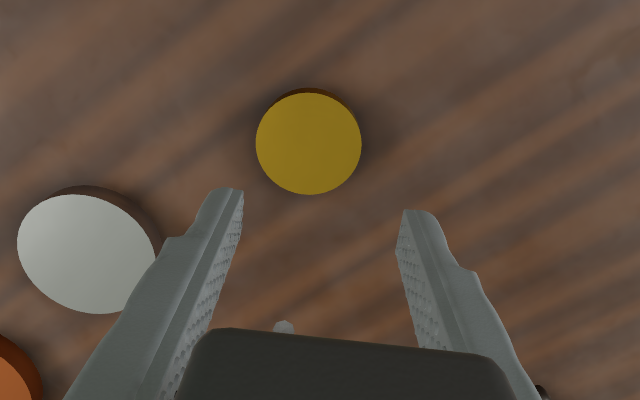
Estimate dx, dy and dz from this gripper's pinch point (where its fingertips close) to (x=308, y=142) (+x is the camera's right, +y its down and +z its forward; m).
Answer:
(-0.006, -0.038, 0.092)

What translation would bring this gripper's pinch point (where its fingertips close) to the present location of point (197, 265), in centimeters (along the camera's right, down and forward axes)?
(-3.0, 0.8, -5.0)

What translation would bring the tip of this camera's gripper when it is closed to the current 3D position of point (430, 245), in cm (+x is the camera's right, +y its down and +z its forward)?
(3.1, 0.6, -2.6)

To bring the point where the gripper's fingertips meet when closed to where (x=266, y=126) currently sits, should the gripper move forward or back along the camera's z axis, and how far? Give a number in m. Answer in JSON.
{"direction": "forward", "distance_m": 0.089}

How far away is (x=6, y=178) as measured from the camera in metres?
0.28

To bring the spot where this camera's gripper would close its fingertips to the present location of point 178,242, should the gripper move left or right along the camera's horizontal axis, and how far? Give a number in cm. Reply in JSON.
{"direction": "left", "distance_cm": 3.6}

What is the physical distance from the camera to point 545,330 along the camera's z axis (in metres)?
0.33

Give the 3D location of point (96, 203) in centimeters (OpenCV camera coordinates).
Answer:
(-12.5, 0.2, 27.6)

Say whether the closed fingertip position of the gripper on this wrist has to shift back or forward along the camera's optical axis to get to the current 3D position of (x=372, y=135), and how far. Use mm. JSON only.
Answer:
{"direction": "forward", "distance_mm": 105}

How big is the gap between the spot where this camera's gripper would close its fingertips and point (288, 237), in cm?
13.3

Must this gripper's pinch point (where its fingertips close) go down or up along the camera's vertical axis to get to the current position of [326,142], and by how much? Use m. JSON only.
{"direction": "up", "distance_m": 0.038}

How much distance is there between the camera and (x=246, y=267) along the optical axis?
1.009ft

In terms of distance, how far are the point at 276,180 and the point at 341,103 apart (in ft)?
0.18

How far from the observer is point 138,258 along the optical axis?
28.9 centimetres

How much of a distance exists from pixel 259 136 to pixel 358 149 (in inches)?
2.07

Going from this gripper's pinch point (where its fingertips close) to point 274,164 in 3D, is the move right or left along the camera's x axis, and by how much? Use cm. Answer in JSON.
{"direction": "left", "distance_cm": 2.5}

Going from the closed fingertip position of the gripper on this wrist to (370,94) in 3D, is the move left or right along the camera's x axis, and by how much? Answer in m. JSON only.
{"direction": "right", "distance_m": 0.027}

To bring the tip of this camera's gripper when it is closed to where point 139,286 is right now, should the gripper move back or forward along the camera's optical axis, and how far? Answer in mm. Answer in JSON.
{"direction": "back", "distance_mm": 61}

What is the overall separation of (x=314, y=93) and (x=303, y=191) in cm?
5.4

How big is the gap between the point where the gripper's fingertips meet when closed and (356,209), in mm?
125
